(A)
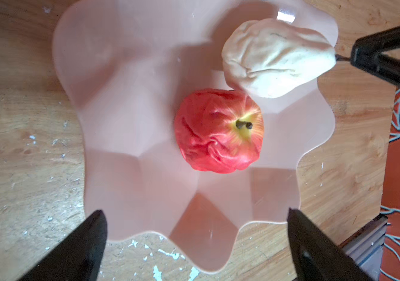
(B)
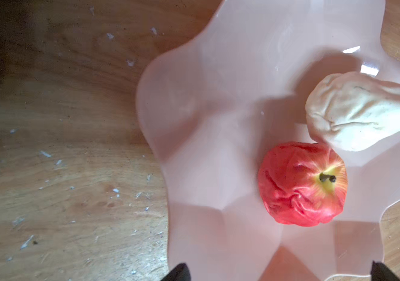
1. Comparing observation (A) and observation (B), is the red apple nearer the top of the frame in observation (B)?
no
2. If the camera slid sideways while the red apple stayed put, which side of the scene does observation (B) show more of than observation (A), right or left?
left
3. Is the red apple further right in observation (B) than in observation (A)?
yes
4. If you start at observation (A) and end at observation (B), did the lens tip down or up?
up
